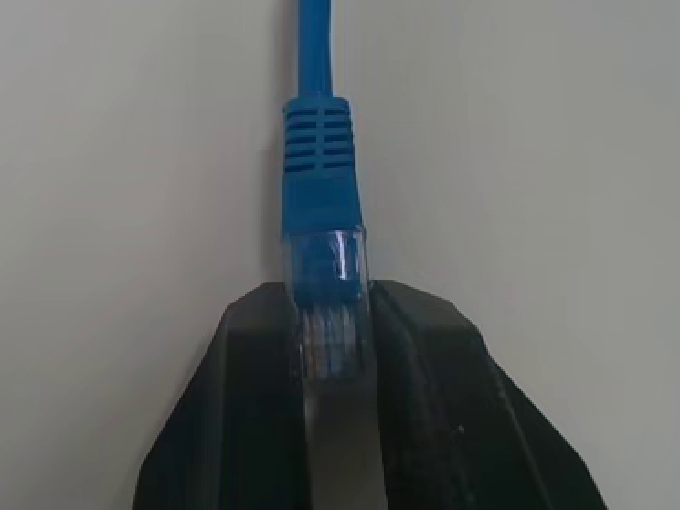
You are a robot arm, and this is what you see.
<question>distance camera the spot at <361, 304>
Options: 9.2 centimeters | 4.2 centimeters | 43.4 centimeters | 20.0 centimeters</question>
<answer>9.2 centimeters</answer>
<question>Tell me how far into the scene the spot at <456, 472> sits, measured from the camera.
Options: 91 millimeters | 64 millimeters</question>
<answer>64 millimeters</answer>
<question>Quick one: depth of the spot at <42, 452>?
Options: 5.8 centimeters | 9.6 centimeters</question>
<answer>9.6 centimeters</answer>
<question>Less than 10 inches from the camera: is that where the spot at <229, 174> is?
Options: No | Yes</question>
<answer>Yes</answer>
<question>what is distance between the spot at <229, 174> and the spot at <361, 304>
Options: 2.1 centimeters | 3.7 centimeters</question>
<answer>3.7 centimeters</answer>
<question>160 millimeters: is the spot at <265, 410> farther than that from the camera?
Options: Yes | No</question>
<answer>No</answer>
